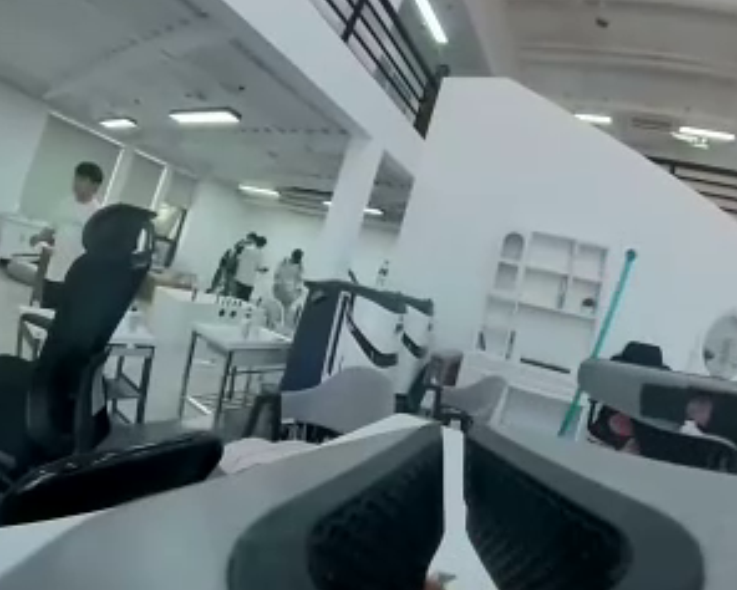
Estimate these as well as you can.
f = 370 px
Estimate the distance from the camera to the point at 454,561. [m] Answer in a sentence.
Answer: From where the picture was taken, the point at 454,561 is about 0.54 metres away.
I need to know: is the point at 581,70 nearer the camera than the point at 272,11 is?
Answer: no
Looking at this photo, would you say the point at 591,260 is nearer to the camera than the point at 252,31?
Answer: no
